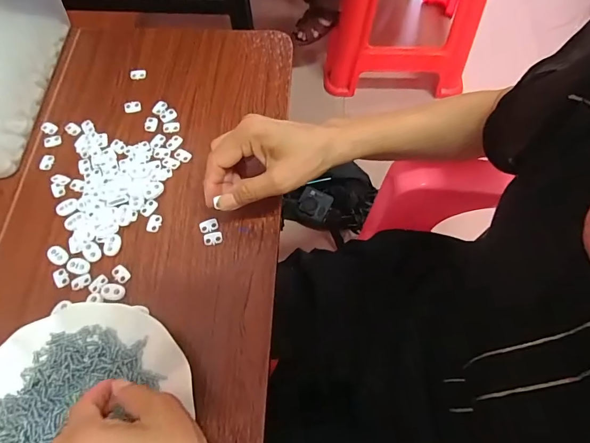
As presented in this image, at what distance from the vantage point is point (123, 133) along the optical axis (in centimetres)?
44.3

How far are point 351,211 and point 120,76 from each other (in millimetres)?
563

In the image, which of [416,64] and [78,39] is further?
[416,64]

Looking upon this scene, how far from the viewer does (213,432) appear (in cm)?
32.7

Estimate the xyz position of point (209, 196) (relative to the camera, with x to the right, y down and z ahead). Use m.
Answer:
(-0.078, -0.023, 0.349)

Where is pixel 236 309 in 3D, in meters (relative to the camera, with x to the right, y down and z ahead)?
(-0.055, 0.083, 0.359)

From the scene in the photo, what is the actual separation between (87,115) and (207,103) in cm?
14.2

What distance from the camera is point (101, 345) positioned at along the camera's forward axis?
1.112 ft

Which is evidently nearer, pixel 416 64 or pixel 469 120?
pixel 469 120

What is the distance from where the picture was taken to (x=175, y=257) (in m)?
0.386

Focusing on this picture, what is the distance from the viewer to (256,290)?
0.368m

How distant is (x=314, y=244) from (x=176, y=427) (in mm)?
676

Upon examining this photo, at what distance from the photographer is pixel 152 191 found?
1.339 ft

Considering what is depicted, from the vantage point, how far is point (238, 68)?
18.78 inches

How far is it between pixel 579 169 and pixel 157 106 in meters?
0.432

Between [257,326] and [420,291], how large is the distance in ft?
0.615

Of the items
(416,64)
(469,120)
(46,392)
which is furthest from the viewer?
(416,64)

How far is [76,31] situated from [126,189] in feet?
0.849

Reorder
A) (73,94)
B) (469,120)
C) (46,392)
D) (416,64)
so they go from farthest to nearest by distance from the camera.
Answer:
1. (416,64)
2. (73,94)
3. (469,120)
4. (46,392)

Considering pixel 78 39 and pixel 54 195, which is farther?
pixel 78 39

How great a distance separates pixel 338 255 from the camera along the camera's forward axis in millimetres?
507

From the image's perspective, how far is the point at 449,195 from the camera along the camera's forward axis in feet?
1.482

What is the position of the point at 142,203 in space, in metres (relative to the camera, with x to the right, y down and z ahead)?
(-0.162, -0.019, 0.406)
